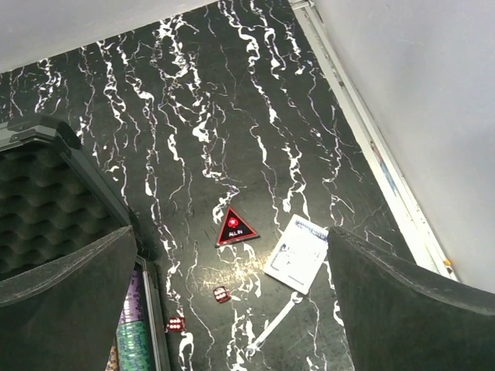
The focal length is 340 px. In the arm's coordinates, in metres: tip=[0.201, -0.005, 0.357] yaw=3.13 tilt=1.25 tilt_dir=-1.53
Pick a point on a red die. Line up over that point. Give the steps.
Red die: at (220, 294)
Spot straight below the gripper: (268, 295)
Offset right in the picture ≈ -0.066 m
Offset up in the picture ≈ 0.001 m
Picture right, in the arm's axes = (cos(yaw), sin(yaw)) = (cos(3.13), sin(3.13)) = (-1.000, 0.012)
Picture up, in the arm's axes = (-sin(yaw), cos(yaw)) = (-0.012, -1.000)
Move = offset right * picture right + offset up * picture up = -0.066 * (-1.000, 0.012) + 0.001 * (-0.012, -1.000) = (0.066, -0.002) m
Target = tip + move = (0.201, -0.005) + (0.066, -0.002) = (0.267, -0.007) m
Distance to move = sqrt(0.066^2 + (-0.002)^2) = 0.066 m
Lined up to begin with (within 0.02 m)? 0.066 >= 0.02, so no
